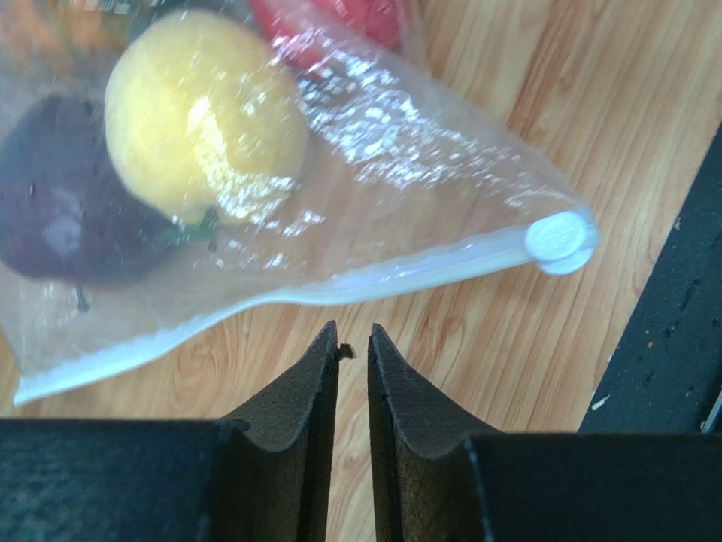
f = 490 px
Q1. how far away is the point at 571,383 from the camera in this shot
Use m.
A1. It's roughly 0.180 metres from the lens.

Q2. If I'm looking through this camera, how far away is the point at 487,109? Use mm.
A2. 196 millimetres, roughly.

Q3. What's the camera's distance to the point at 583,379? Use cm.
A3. Depth: 17.8 centimetres.

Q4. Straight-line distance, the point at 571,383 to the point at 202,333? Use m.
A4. About 0.168 metres, straight-line.

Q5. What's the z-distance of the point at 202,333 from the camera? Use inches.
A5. About 9.5 inches.

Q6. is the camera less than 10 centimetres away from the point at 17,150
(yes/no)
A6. No

